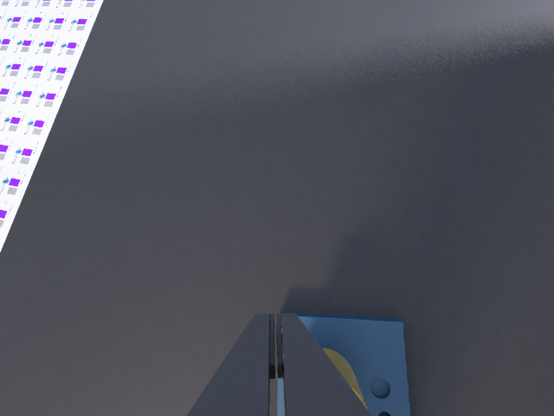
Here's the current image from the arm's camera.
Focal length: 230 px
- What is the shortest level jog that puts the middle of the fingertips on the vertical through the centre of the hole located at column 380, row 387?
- 10 cm.
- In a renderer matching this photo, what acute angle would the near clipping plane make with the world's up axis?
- 76 deg.
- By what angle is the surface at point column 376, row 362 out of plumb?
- 90 deg.
